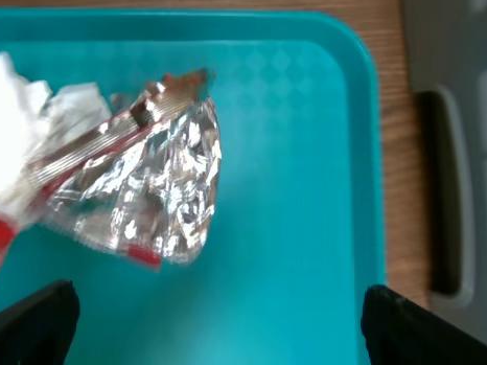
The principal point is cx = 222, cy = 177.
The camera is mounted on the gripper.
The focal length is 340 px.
> Report x, y, z in cm for the silver foil wrapper, relative to the camera, with axes x forward, y left, z up.
(16.9, 4.4, -1.2)
